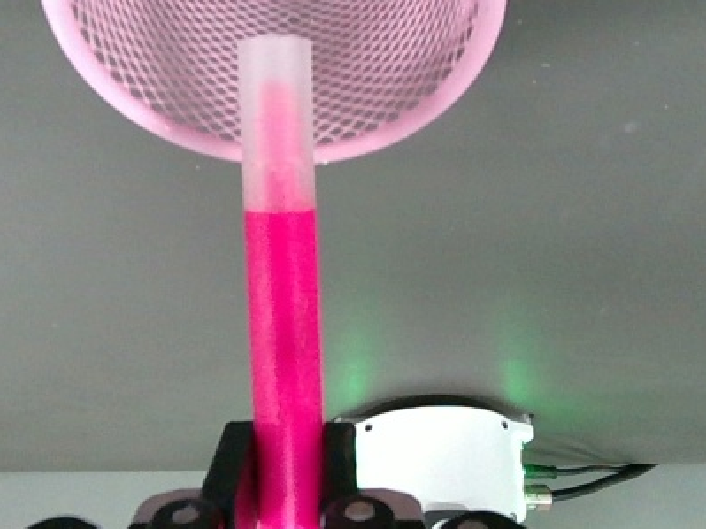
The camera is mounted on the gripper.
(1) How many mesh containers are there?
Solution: There is one mesh container.
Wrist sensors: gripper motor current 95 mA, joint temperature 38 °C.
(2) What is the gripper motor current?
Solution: The gripper motor current is 95 mA.
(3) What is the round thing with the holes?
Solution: A pink mesh container
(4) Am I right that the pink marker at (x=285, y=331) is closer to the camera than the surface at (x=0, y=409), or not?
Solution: Yes.
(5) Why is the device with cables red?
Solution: It's white, not red.
